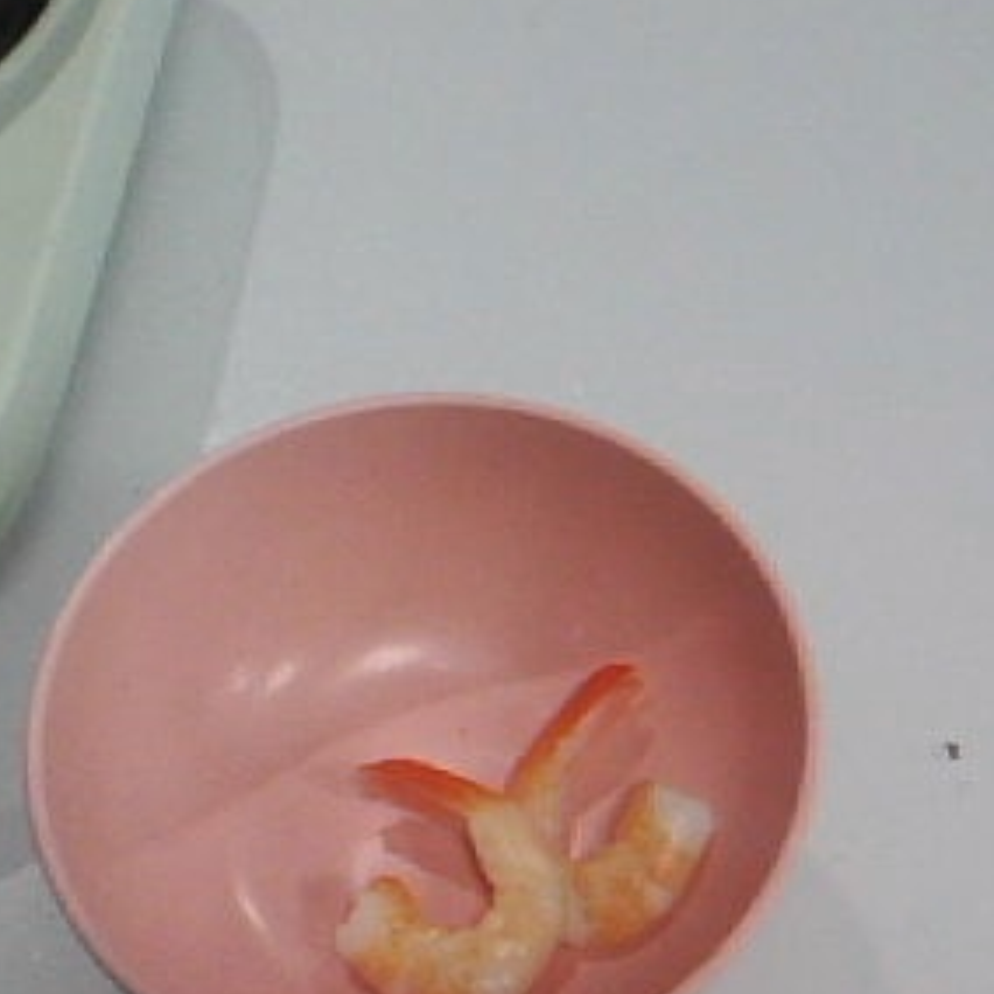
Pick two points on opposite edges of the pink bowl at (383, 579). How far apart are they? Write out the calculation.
Actual size ≈ 13.3 cm
Edges: (29, 747), (817, 747)
Apparent size = 817 - 29 = 788 px
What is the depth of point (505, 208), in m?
0.43
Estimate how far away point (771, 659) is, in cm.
30.4
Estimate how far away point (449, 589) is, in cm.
34.6
